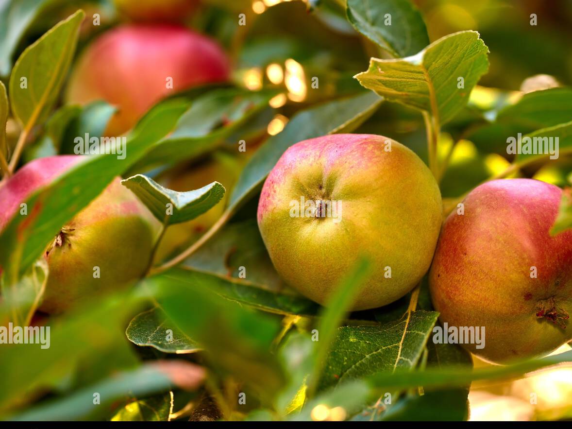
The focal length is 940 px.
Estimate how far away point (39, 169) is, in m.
0.347
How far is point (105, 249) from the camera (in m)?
0.341
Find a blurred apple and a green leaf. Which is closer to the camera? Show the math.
Blurred apple: pixel (144, 69), depth ≈ 47.9 cm
Green leaf: pixel (489, 373), depth ≈ 26.8 cm
Depths: 26.8 < 47.9
Closer: green leaf
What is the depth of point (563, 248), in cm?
31.9
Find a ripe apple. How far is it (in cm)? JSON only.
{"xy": [350, 216], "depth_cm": 31.7}
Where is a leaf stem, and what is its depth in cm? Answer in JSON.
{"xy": [193, 246], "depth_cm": 38.3}
